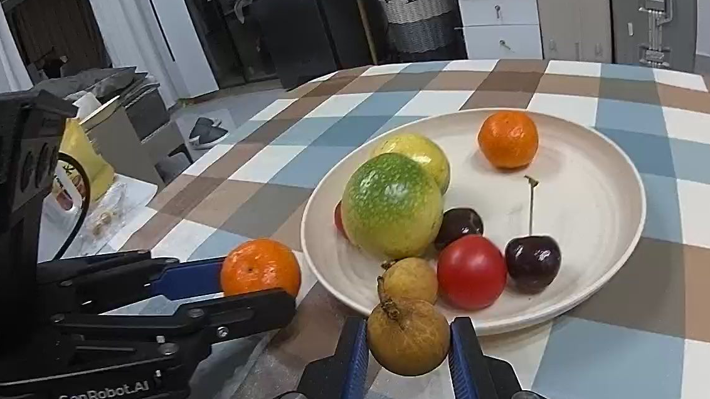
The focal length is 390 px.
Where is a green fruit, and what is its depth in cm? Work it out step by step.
Position in the image: (393, 205)
Endpoints: (349, 181), (436, 233)
Apparent size = sqrt((436 - 349)^2 + (233 - 181)^2) = 101 px
Physical size ≈ 4.7 cm
Distance = focal length * physical size / apparent size = 390 * 4.7 / 101 = 18.1 cm
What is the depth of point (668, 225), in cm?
18.8
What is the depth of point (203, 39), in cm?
235.5
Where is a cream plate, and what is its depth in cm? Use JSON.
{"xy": [588, 196], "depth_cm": 21.4}
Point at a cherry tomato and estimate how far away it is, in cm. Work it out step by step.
Position in the image: (470, 265)
Endpoints: (465, 236), (477, 309)
Apparent size = sqrt((477 - 465)^2 + (309 - 236)^2) = 74 px
Physical size ≈ 3.3 cm
Distance = focal length * physical size / apparent size = 390 * 3.3 / 74 = 17.4 cm
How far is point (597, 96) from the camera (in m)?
0.326
